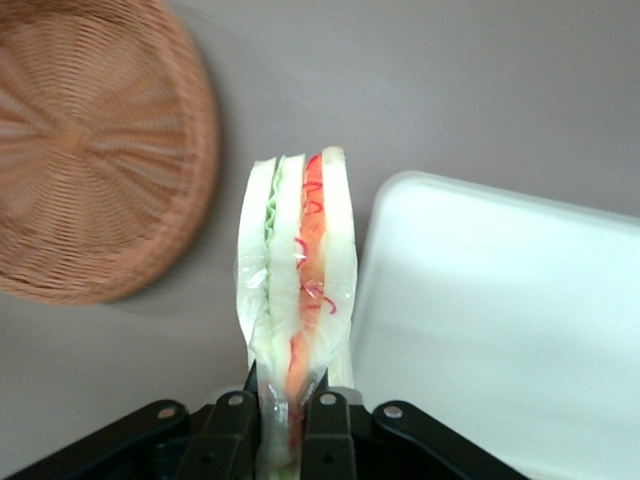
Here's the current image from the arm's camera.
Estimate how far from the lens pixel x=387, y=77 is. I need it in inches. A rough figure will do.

13 inches

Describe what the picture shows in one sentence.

A black gripper holds a wrapped sandwich above a grey surface, with a round brown wicker basket on the left and a white tray on the right.

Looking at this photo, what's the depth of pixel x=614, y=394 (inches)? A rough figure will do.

14 inches

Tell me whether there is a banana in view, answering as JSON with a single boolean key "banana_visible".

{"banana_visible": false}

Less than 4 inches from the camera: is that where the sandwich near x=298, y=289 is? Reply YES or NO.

NO

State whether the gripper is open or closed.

Closed around an item

